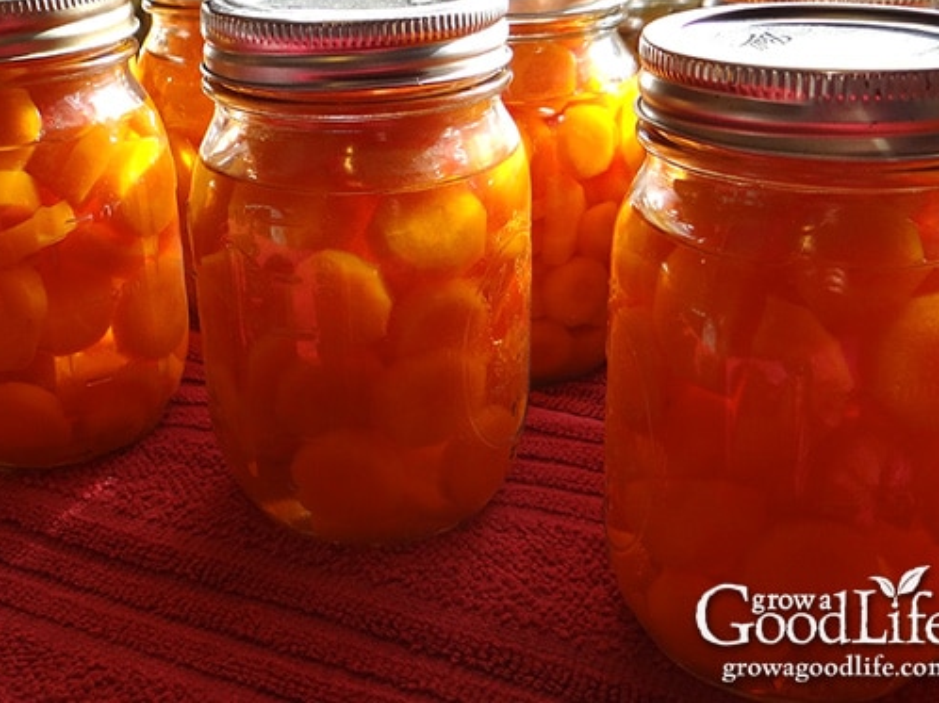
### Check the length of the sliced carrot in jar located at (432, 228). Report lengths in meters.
0.028m

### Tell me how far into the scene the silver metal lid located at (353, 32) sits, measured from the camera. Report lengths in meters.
0.433m

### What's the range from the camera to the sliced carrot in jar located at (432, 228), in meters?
0.455m

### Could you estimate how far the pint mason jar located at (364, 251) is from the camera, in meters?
0.454m

